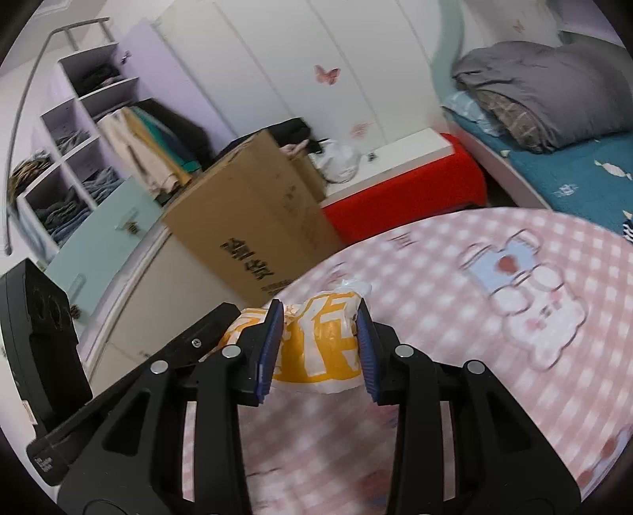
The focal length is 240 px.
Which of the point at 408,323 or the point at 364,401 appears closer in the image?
the point at 364,401

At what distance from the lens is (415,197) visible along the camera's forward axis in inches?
41.33

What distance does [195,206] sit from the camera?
29.15 inches

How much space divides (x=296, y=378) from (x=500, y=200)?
4.366ft

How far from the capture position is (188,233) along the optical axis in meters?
0.83

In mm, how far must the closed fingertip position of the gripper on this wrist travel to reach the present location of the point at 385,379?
68

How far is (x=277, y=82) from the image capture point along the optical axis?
1.06 metres

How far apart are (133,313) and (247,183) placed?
583 millimetres

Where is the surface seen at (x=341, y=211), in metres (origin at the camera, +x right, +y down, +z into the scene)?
(0.108, -0.154, 1.145)

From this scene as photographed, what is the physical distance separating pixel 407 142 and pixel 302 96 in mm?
600

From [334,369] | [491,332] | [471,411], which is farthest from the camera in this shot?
[491,332]

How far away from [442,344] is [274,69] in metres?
1.34

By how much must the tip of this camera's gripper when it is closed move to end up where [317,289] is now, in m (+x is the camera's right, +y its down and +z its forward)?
(-0.003, 0.015, 0.147)

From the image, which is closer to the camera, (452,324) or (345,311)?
(345,311)

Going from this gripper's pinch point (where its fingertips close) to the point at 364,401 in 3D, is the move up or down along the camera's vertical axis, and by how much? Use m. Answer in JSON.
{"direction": "down", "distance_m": 0.085}

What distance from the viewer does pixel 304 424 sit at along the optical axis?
0.16 meters

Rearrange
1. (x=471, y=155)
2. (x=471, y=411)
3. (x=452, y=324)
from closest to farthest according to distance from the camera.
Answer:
(x=471, y=411), (x=452, y=324), (x=471, y=155)

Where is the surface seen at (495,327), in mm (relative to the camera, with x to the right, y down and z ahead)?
(133, 63, 140)

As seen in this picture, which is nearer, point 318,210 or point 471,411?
point 471,411

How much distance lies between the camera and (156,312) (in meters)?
0.70

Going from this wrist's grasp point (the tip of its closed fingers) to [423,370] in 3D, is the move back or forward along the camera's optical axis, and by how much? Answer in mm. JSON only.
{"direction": "back", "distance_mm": 67}

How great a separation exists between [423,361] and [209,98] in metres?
1.51

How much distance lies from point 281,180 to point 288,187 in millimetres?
40

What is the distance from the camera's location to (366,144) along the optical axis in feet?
4.15

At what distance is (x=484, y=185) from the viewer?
0.95m

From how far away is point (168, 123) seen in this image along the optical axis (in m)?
0.94

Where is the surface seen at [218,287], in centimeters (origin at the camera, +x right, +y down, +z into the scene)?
(-44.4, 19.5, 101.1)
